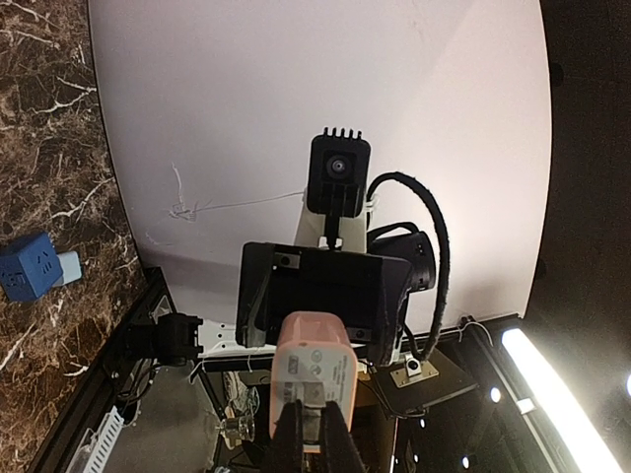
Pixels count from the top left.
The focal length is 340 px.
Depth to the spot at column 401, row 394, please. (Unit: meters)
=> Approximately 0.722 metres
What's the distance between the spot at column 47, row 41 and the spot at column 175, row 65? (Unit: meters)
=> Approximately 0.260 metres
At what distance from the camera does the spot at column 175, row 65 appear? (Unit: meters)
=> Approximately 0.565 metres
